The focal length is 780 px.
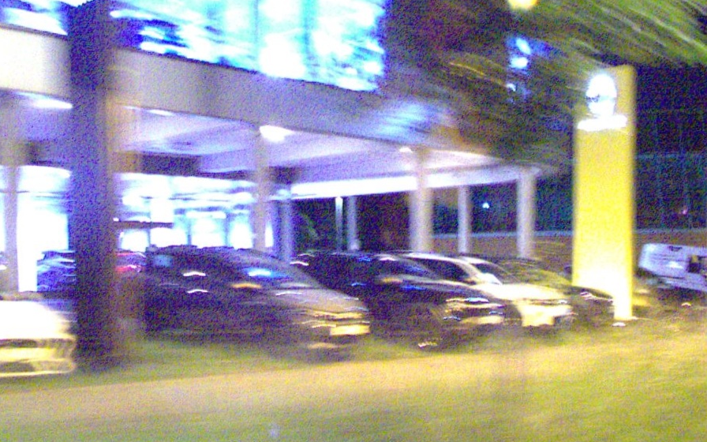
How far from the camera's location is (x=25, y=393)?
25.5 ft

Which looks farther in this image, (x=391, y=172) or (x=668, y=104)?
(x=668, y=104)

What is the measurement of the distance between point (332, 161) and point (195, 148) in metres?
6.57

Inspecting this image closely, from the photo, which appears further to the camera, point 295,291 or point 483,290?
point 483,290

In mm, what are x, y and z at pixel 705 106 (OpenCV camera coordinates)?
(20909, -6491, 51234)

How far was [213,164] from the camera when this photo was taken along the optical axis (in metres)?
26.6

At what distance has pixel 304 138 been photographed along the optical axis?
2426 cm

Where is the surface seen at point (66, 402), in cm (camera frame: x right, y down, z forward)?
(-287, 174, 744)

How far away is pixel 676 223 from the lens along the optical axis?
161ft

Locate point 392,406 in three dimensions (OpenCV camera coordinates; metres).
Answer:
(0.32, 1.52, 6.71)

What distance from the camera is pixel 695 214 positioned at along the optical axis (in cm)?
4915

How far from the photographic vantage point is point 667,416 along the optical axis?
6049 millimetres

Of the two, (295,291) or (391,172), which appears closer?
(295,291)

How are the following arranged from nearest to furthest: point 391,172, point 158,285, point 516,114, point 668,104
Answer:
point 516,114 < point 158,285 < point 391,172 < point 668,104

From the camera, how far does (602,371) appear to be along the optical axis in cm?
815

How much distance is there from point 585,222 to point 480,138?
1734 centimetres

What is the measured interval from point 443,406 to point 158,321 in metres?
7.84

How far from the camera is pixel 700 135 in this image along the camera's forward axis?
166 ft

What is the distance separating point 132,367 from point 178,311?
300 centimetres

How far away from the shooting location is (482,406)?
642 cm

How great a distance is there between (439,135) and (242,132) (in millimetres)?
16697

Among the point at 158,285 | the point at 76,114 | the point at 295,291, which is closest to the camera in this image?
the point at 76,114

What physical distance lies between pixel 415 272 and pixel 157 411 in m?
8.12
